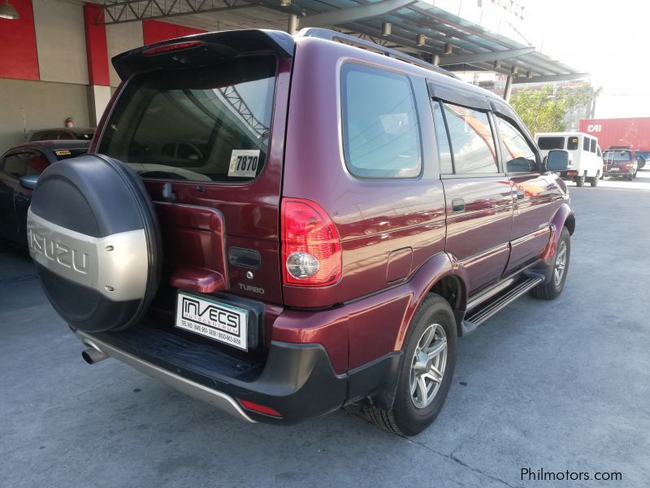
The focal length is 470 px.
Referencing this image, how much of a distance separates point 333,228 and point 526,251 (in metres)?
2.67

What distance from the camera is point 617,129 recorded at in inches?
1355

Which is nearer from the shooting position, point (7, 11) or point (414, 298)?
point (414, 298)

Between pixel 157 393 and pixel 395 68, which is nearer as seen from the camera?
pixel 395 68

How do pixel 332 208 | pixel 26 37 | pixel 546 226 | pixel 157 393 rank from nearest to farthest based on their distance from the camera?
1. pixel 332 208
2. pixel 157 393
3. pixel 546 226
4. pixel 26 37

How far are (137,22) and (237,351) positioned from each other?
17371 millimetres

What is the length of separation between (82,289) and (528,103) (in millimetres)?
35640

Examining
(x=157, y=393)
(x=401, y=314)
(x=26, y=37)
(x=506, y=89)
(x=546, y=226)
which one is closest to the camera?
(x=401, y=314)

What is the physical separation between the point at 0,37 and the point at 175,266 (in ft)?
48.6

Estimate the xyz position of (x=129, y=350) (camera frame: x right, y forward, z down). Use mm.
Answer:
(-921, 2227, 504)

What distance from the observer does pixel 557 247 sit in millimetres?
4652

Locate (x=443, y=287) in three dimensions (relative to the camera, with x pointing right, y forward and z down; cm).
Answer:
(69, 277, 26)

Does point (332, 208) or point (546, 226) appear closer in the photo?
point (332, 208)

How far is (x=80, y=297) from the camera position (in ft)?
7.07

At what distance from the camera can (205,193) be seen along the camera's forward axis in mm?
2100

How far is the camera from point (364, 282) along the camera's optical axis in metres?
2.06

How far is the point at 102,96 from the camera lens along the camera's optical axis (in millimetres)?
15922

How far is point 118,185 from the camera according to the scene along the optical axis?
2070 mm

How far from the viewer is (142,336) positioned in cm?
227

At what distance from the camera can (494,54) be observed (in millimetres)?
18000

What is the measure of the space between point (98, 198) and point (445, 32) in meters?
15.7

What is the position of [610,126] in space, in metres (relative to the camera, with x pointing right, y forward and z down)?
(20.92, 34.59, -8.60)

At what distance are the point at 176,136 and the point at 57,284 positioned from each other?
0.92 metres
